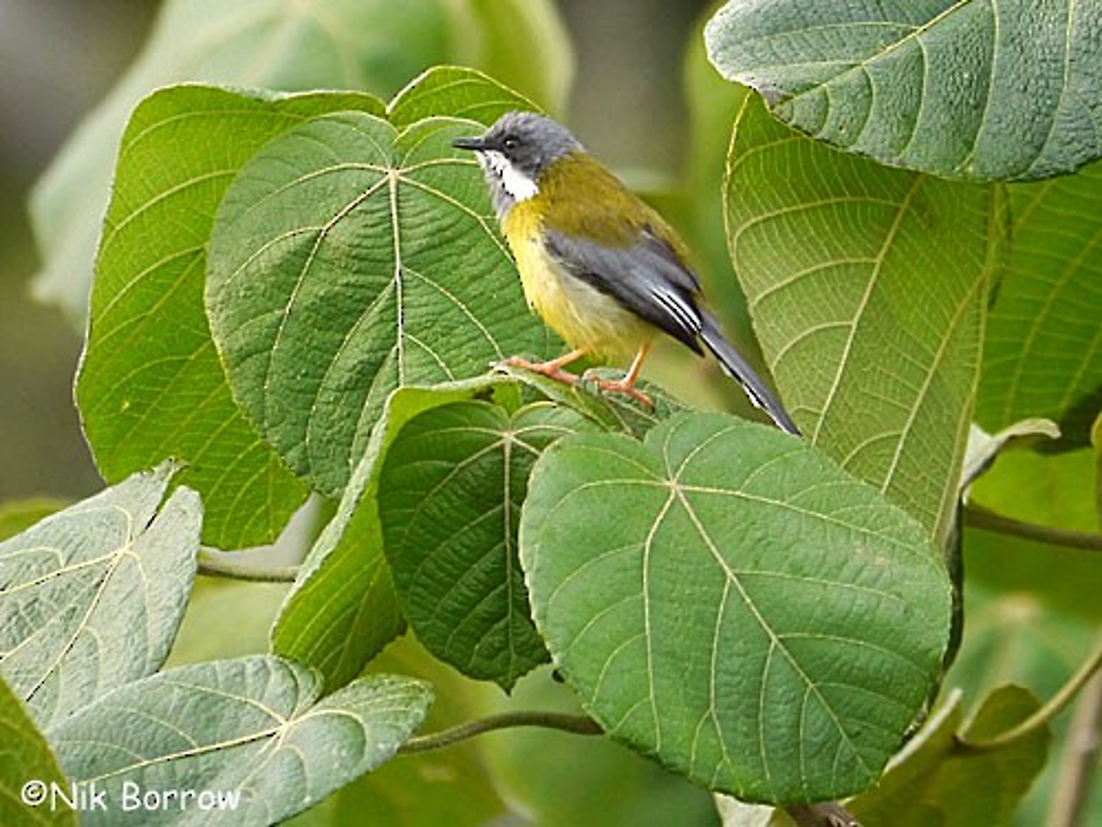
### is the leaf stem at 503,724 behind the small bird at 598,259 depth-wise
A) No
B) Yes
A)

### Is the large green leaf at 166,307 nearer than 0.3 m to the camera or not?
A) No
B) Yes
A)

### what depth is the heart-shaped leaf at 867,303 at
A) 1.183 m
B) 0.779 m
B)

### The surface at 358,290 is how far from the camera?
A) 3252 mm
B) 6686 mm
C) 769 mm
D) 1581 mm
C)

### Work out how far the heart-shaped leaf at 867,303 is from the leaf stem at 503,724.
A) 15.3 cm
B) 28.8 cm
A)

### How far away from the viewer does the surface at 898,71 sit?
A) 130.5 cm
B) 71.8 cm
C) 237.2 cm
B)

